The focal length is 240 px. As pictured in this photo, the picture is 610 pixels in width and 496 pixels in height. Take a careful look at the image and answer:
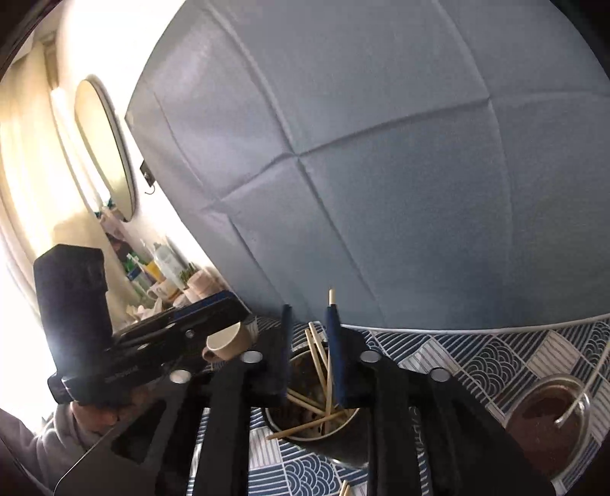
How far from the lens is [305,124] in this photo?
0.212 meters

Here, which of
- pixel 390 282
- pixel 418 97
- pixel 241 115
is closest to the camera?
pixel 418 97

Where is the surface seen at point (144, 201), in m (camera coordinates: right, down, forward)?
(-0.456, -0.149, 0.545)

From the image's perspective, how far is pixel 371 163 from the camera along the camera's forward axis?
8.12 inches

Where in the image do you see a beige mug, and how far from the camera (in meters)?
[229,343], 0.441 meters

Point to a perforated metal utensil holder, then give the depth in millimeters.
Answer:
[339,446], 146 millimeters

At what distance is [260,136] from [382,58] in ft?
0.534

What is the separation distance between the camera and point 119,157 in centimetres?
43.6

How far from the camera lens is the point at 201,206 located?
1.324 feet

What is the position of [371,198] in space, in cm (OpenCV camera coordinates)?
(6.9, -5.6, 23.1)

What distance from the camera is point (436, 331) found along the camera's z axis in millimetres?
314

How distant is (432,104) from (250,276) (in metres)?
0.433

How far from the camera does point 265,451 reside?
26.7cm

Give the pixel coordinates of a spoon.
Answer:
(581, 396)

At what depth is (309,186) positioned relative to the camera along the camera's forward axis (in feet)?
0.853

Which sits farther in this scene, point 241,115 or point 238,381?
point 241,115

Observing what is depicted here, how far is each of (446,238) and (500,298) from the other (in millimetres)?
122

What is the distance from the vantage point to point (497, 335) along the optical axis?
0.242 meters

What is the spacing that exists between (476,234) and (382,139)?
13.4 centimetres

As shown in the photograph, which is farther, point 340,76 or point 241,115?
point 241,115
